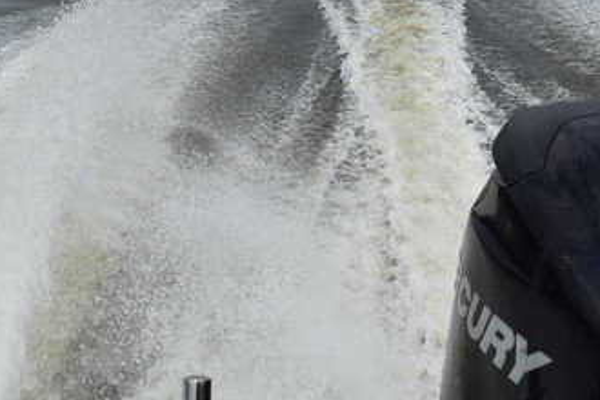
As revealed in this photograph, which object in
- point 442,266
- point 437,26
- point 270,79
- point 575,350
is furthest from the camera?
point 437,26

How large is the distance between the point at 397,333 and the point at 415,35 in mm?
3608

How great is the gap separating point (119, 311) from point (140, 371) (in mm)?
287

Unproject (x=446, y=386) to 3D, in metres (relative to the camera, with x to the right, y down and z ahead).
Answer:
(0.25, 0.31, 1.67)

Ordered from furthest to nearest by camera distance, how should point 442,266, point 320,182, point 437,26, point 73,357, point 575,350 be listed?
1. point 437,26
2. point 320,182
3. point 442,266
4. point 73,357
5. point 575,350

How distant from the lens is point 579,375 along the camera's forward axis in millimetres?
1345

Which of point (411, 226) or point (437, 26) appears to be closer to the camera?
point (411, 226)

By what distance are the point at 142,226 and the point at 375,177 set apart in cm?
95

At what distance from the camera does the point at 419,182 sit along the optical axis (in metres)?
3.60

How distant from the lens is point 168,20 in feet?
21.6

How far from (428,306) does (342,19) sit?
4435mm

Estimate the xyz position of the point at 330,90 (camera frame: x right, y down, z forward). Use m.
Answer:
(0.15, -0.57, 4.97)

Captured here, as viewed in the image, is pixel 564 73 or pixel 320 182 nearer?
pixel 320 182

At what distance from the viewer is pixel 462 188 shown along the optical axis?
3.53m

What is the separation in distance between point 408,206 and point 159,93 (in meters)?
1.66

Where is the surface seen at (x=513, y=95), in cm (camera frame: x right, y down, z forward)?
(104, -51, 472)

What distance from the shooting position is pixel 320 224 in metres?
3.35

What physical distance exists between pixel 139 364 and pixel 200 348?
0.17 meters

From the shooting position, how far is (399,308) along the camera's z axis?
2.88m

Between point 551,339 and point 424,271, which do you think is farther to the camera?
point 424,271

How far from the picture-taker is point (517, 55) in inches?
226

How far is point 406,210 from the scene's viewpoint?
3.40m

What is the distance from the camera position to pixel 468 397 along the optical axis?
1.56 metres
